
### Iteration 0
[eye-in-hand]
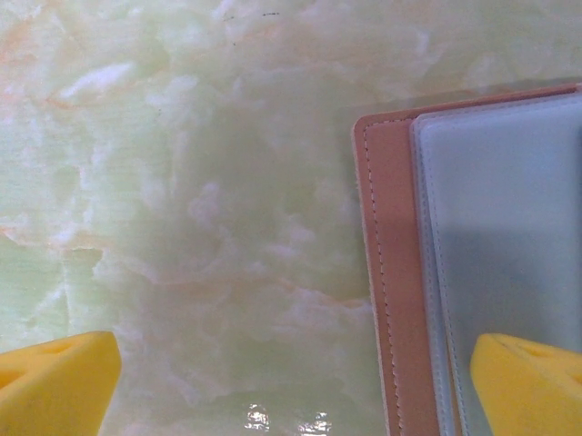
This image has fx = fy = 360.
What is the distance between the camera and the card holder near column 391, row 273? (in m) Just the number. 0.100
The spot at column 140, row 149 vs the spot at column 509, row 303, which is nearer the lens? spot at column 509, row 303
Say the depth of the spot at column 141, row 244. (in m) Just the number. 0.121

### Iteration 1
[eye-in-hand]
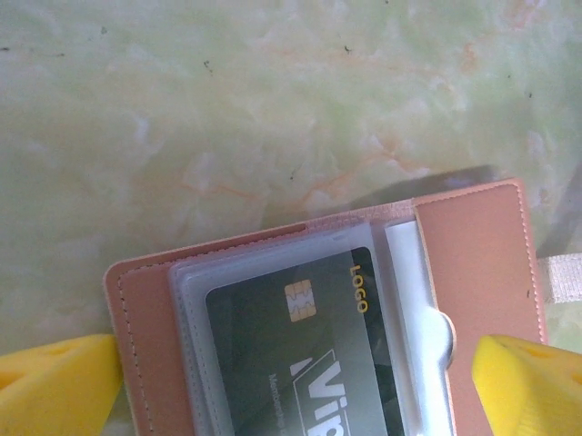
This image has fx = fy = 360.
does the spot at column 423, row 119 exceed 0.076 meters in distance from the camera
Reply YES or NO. YES

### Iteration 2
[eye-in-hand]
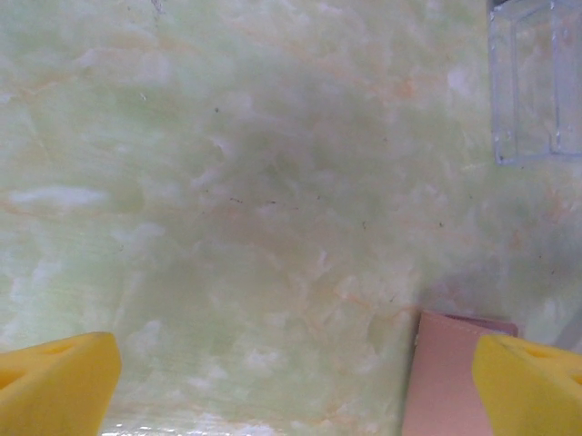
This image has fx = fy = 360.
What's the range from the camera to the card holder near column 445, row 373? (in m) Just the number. 0.169
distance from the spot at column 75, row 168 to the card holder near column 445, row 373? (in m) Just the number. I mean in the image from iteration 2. 0.184

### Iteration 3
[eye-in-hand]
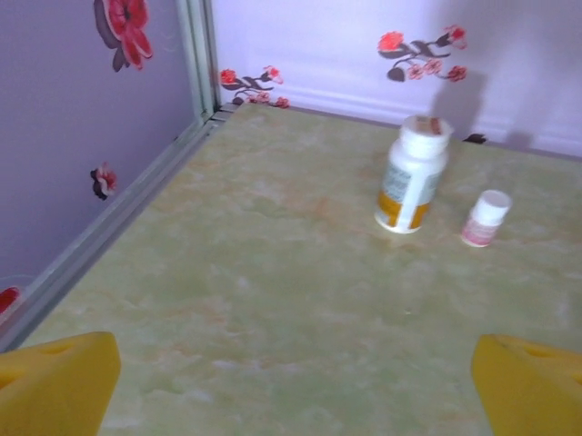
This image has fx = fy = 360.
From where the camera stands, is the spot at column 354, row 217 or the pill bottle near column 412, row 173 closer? pill bottle near column 412, row 173
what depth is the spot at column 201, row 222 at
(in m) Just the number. 0.358
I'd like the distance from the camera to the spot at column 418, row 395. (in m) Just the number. 0.243
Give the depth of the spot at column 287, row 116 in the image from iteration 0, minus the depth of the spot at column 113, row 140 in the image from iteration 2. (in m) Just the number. -0.024
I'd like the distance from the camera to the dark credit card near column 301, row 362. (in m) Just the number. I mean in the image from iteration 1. 0.104
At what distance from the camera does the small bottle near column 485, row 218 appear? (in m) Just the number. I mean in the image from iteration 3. 0.320
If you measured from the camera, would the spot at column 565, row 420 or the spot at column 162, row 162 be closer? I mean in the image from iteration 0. spot at column 565, row 420
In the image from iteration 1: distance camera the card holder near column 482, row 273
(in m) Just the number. 0.142
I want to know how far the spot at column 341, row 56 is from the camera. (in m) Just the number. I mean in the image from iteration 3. 0.483
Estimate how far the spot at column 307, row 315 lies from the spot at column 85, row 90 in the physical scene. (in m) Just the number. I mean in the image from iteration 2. 0.133
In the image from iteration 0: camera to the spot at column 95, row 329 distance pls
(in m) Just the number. 0.122
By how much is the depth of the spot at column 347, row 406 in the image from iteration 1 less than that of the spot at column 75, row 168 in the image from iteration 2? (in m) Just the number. 0.023
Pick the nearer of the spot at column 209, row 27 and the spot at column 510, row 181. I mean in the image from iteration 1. spot at column 209, row 27
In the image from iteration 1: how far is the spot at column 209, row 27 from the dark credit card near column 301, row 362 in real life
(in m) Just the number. 0.105
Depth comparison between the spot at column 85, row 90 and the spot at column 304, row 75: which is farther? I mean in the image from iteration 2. spot at column 304, row 75
